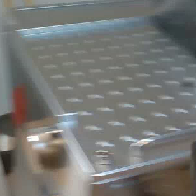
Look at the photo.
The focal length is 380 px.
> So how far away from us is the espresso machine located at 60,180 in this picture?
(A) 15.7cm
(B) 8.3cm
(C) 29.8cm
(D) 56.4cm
(C)
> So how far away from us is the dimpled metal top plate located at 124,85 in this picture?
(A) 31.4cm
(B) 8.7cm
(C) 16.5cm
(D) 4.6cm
(A)
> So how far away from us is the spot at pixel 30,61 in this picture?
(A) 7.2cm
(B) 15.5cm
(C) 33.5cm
(C)
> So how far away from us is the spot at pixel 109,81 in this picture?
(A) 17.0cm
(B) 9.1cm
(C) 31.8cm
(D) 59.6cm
(C)
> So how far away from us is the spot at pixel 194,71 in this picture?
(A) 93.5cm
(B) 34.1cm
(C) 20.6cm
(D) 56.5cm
(B)
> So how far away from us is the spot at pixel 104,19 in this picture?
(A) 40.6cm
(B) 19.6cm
(A)
